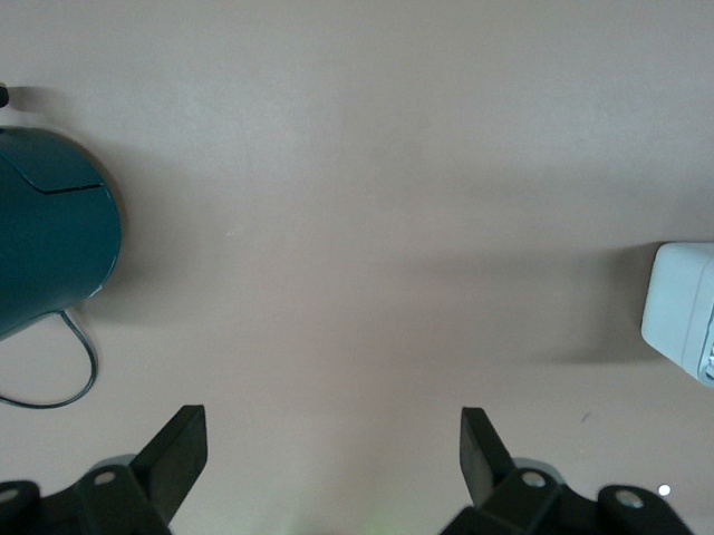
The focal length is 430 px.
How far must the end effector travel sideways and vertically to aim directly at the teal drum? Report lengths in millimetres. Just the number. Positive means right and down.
(-301, -82)
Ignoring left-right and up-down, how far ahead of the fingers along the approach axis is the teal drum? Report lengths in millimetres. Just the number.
288
